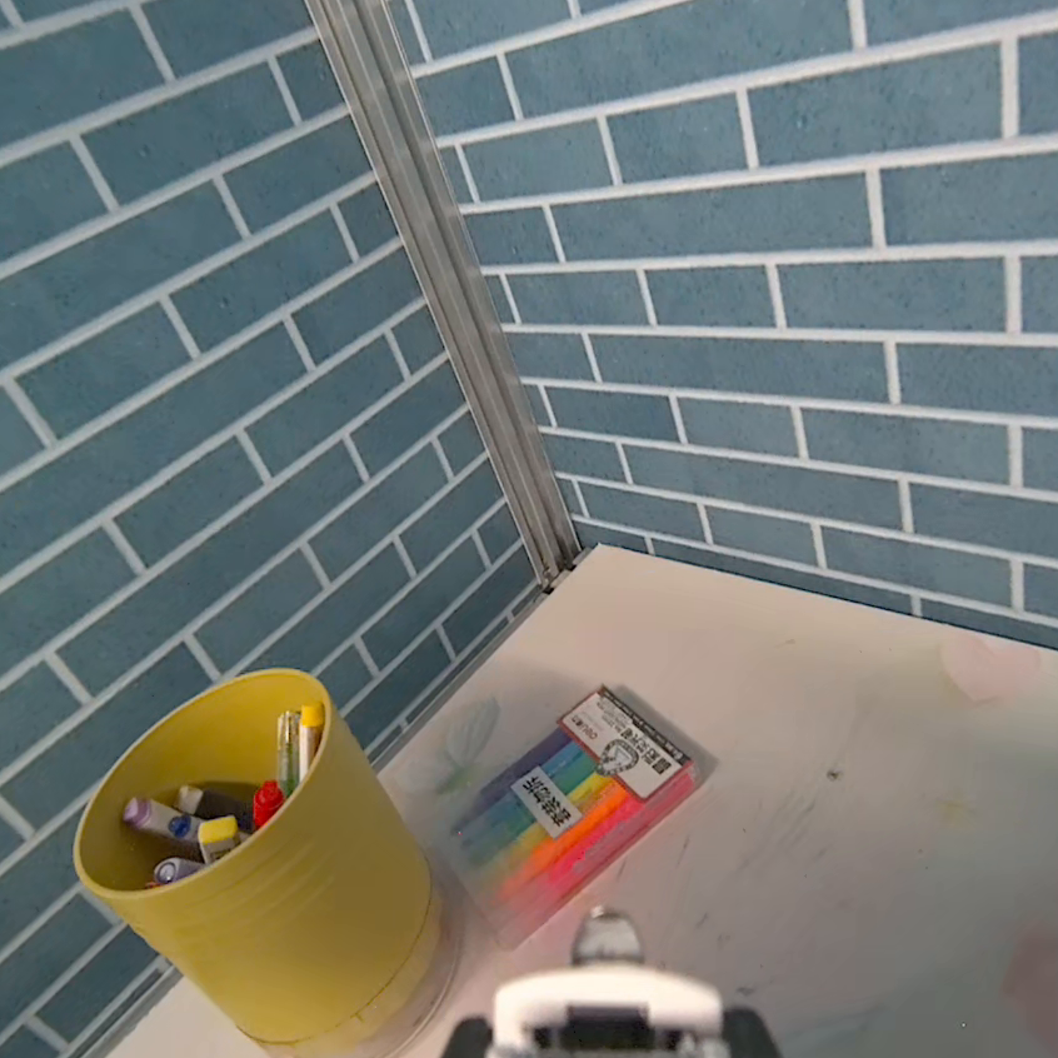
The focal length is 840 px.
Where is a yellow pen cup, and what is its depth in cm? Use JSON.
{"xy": [313, 928], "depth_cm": 36.1}
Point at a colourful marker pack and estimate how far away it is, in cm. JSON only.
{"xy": [604, 777], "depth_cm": 50.8}
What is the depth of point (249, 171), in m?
0.505
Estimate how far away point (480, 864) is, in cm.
48.9
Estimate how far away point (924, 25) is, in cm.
35.3
